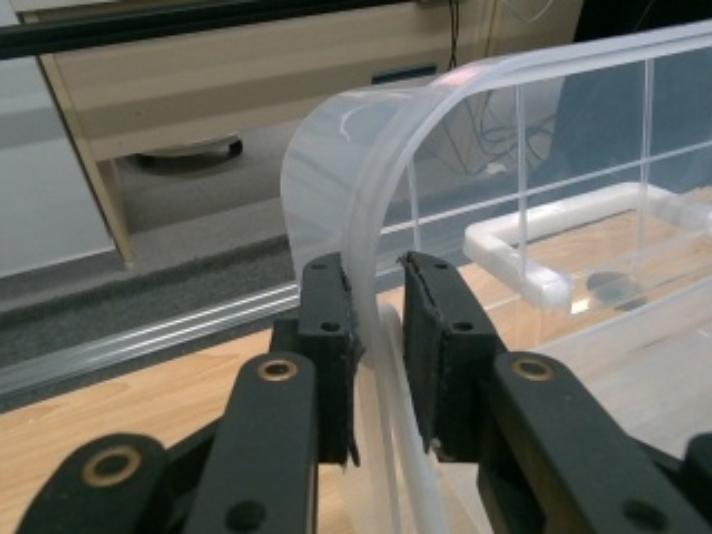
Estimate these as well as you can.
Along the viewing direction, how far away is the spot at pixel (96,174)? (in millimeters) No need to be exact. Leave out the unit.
1187

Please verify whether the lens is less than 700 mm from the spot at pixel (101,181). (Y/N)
N.

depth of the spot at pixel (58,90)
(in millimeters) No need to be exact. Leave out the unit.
1044

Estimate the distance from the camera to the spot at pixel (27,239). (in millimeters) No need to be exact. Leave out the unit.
1190

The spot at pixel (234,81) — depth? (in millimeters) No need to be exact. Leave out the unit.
1224

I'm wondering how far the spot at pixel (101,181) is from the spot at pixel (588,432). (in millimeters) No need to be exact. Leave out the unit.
1351

